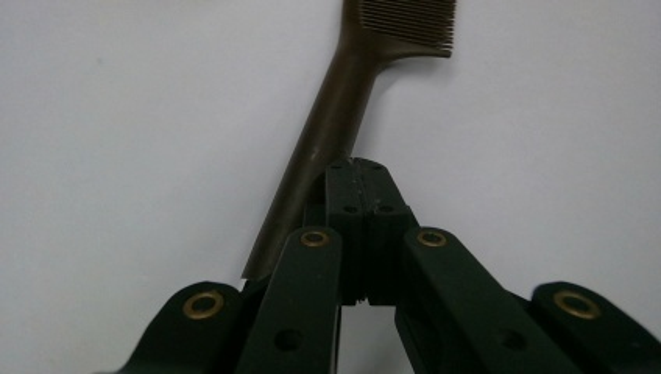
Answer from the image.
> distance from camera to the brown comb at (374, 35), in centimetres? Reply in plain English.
The distance between the lens and the brown comb at (374, 35) is 13.3 centimeters.
